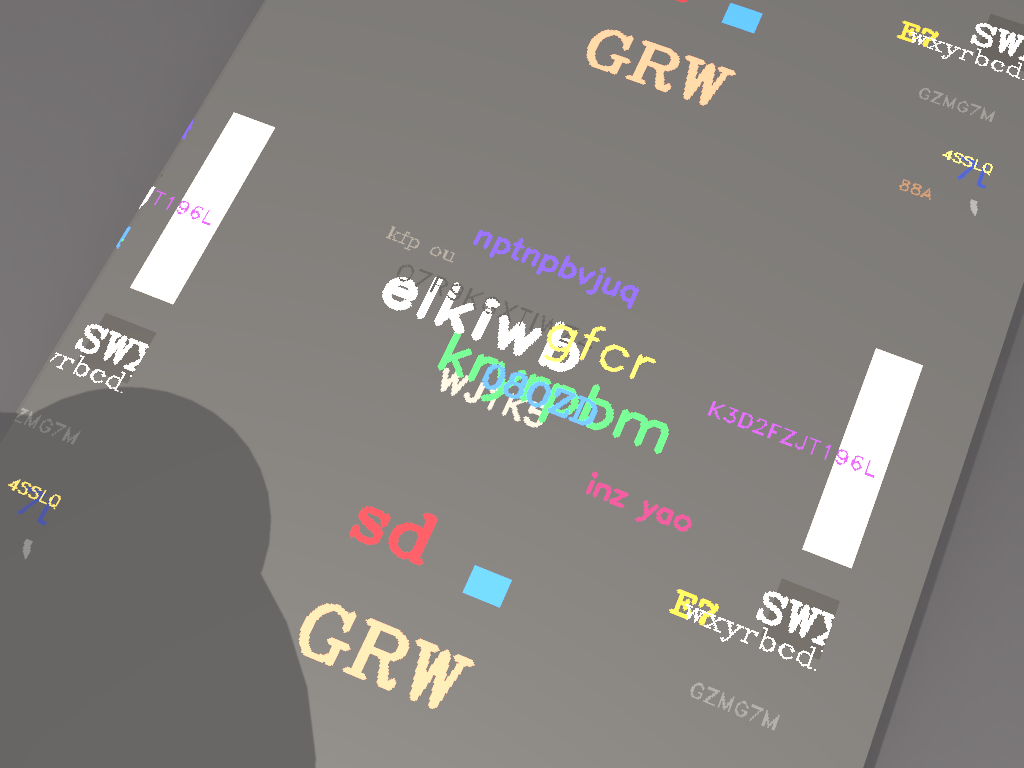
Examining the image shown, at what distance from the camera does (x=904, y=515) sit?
10.69 inches

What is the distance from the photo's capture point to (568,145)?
301 mm

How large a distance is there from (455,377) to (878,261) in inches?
2.95

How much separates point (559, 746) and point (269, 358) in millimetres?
79

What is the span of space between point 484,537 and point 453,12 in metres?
0.102

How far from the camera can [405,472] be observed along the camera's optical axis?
27.3cm

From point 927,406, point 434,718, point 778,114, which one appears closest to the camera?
point 434,718

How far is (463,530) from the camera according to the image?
0.269 metres

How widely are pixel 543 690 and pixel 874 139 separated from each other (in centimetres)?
11.6

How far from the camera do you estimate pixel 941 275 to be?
291 mm

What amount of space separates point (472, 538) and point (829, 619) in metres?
0.056

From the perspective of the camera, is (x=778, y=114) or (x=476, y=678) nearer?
(x=476, y=678)

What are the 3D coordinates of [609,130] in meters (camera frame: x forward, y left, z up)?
(0.302, -0.017, 0.045)

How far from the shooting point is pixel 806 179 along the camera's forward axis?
29.9 centimetres

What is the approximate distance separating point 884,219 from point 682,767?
0.335ft

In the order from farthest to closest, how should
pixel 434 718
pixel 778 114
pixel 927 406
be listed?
pixel 778 114 > pixel 927 406 > pixel 434 718

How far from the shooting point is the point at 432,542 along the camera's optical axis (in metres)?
0.268

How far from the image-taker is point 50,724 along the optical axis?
0.836 feet

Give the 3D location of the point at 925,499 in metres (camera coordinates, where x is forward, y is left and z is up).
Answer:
(0.273, -0.066, -0.018)

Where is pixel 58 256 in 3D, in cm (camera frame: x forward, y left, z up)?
(30.3, 8.0, 2.3)

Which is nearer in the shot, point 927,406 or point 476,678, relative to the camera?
point 476,678

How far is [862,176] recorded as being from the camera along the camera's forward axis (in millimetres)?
299
